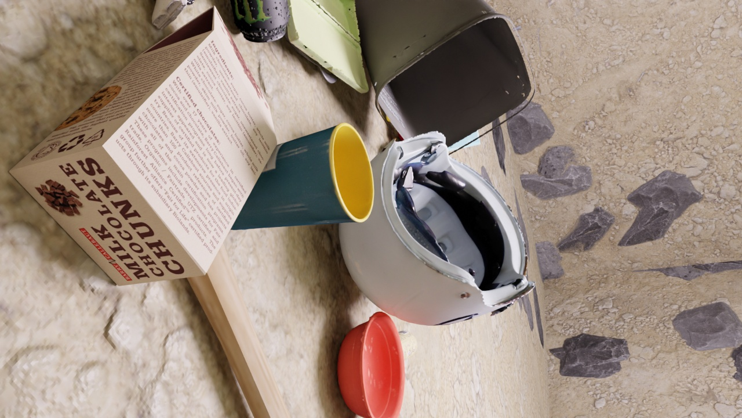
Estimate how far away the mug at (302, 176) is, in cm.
43.4
